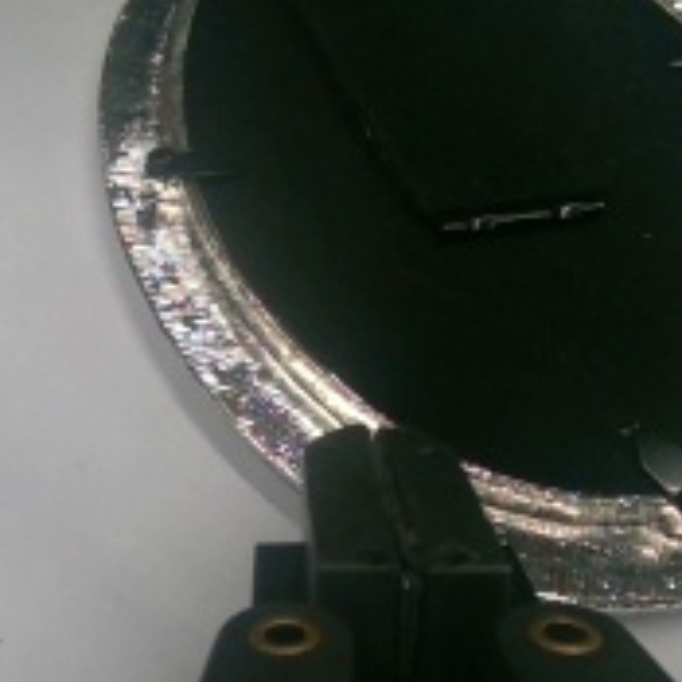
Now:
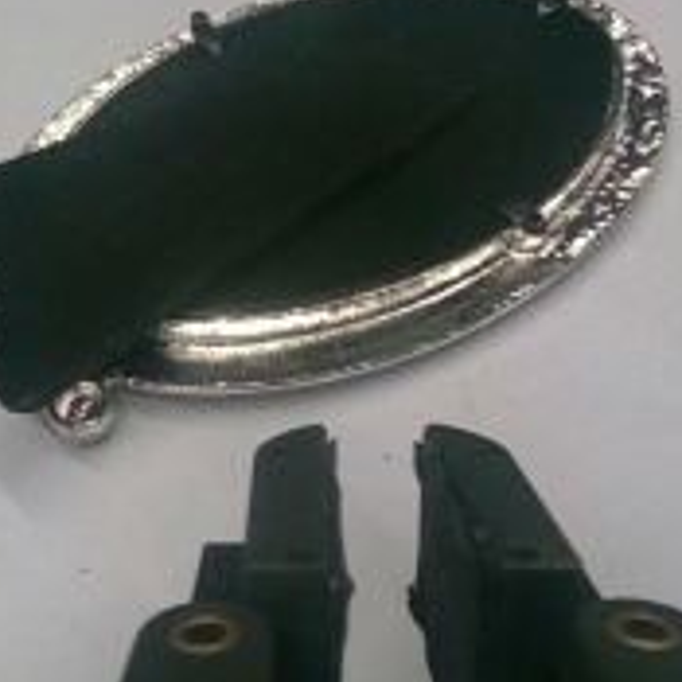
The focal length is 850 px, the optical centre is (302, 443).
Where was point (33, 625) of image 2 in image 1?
out of view
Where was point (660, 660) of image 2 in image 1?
on the gripper
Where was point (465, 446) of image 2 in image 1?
on the gripper
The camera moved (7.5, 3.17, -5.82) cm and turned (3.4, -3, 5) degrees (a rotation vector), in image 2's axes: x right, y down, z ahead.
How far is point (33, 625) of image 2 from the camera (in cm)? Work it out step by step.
Match in image 1: out of view, so can't triangulate
Estimated depth ≈ 14.1 cm
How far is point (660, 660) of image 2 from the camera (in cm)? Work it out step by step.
Match in image 1: it moves with the camera, so can't triangulate
Estimated depth ≈ 6.5 cm
